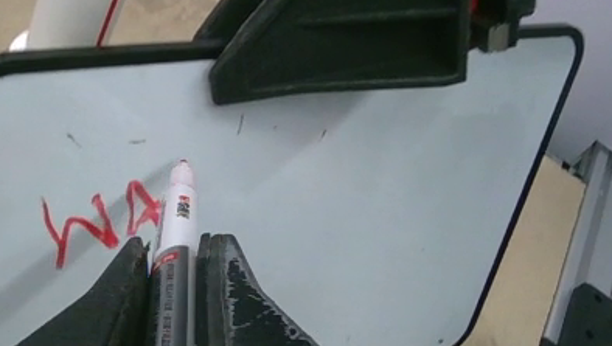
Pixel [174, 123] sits 21.9 centimeters from the camera.
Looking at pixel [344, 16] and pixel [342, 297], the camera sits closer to pixel [344, 16].
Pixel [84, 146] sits 20.3 centimeters from the camera.
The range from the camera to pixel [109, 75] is 19.6 centimeters.
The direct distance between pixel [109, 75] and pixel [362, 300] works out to 19.1 centimeters.
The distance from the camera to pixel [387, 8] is 20.8 centimeters.
